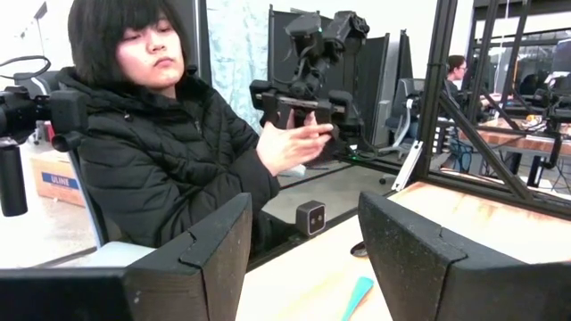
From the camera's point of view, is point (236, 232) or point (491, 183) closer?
point (236, 232)

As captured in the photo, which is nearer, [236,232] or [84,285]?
[84,285]

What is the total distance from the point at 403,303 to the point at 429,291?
0.014 metres

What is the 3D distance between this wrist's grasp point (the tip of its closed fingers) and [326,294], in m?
0.298

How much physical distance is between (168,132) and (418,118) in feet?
2.062

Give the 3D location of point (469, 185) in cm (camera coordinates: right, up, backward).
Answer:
(45.6, -6.0, -71.0)

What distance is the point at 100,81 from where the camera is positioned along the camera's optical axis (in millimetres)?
487

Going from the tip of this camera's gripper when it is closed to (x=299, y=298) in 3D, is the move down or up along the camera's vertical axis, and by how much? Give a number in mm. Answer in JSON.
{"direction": "down", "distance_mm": 150}

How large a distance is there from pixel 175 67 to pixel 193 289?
0.538 metres

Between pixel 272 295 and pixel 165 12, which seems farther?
pixel 165 12

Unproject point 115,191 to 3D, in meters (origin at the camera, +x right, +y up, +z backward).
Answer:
(-0.274, -0.048, -0.471)

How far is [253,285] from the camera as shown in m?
0.380

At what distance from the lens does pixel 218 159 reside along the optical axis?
62.4 centimetres

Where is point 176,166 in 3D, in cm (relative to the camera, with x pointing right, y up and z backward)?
(-19.6, -0.9, -52.9)

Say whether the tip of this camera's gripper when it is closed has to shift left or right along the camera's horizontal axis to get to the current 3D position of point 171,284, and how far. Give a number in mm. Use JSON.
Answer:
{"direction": "left", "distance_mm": 29}

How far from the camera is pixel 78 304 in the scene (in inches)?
1.37

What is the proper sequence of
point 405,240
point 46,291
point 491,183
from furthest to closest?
1. point 491,183
2. point 405,240
3. point 46,291

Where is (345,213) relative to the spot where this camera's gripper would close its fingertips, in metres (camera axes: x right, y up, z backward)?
(0.112, -0.085, -0.473)

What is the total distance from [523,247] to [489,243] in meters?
0.055

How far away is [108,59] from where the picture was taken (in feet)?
1.570

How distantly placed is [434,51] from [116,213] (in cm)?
78.1

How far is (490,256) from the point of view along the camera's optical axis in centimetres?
6.1

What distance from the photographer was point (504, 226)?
561 mm

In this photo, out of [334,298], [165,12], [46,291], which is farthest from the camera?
[165,12]

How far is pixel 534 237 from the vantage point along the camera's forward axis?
52.1 cm

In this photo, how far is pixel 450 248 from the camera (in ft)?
0.211

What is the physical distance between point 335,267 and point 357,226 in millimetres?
136
